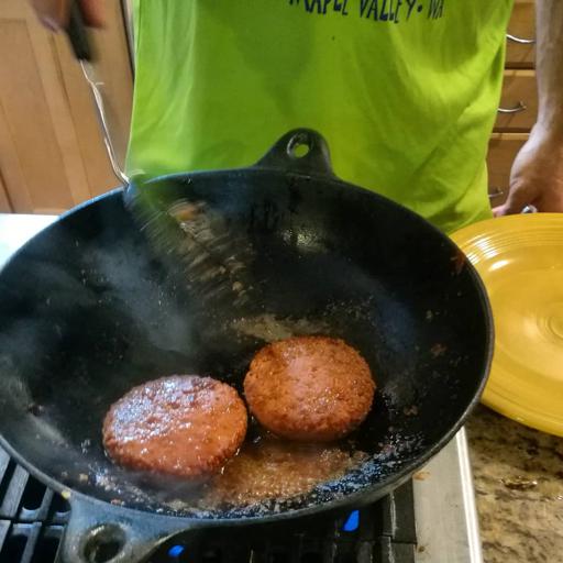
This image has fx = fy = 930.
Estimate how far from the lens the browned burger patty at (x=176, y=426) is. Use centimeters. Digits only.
71.2
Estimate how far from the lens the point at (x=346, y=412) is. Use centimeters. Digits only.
71.5
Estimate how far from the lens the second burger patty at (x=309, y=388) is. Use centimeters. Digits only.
74.6
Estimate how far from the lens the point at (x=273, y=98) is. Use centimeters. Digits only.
86.5
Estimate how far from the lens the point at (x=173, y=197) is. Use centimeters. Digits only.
79.3
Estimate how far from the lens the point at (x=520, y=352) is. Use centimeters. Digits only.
75.0
